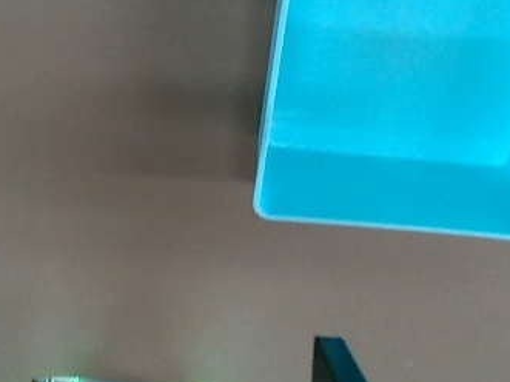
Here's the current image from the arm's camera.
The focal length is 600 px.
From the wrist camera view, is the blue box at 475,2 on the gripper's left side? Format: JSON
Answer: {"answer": false}
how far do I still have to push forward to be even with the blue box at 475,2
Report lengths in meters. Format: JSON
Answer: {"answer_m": 0.31}
